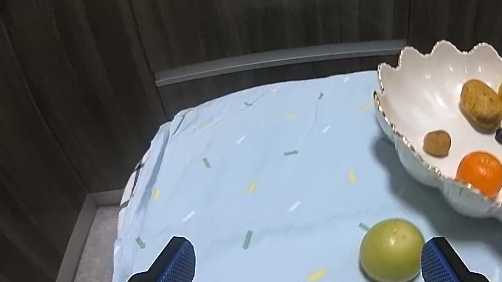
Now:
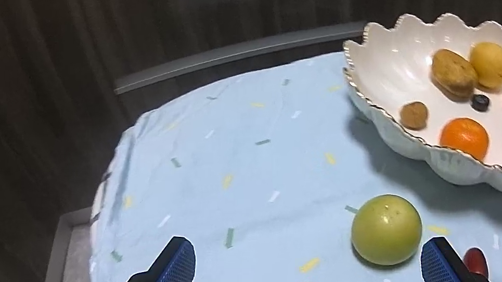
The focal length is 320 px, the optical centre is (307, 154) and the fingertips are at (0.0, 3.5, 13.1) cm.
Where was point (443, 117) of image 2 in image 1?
[465, 147]
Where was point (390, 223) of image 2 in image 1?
[395, 245]
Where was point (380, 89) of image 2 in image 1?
[408, 113]
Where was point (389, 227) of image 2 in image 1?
[395, 250]
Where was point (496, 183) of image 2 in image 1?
out of view
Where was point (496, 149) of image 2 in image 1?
out of view
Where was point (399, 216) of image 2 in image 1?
[405, 240]
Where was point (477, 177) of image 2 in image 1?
[486, 212]
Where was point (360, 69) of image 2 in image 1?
[390, 93]
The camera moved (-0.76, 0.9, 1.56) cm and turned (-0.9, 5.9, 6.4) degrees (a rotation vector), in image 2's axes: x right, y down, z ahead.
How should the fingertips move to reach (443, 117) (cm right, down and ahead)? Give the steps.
Match in image 1: (465, 147)
Lens distortion: too large to triangulate
Depth by eye ~ 31.0 cm
Right of the camera ~ 14.2 cm
Down from the camera ~ -3.9 cm
Offset = (right, down, depth) - fingertips = (14.2, -3.9, 31.0) - (0.0, 3.5, 13.1) = (14.2, -7.4, 17.9) cm
Would the fingertips close on that exact spot? no
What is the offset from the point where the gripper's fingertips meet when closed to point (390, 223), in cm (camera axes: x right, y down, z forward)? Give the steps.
Match in image 1: (395, 245)
Lens distortion: too large to triangulate
Depth by eye ~ 18.9 cm
Right of the camera ~ 5.1 cm
Down from the camera ~ 4.2 cm
Offset = (right, down, depth) - fingertips = (5.1, 4.2, 18.9) - (0.0, 3.5, 13.1) = (5.1, 0.7, 5.8) cm
Would the fingertips close on that exact spot? no
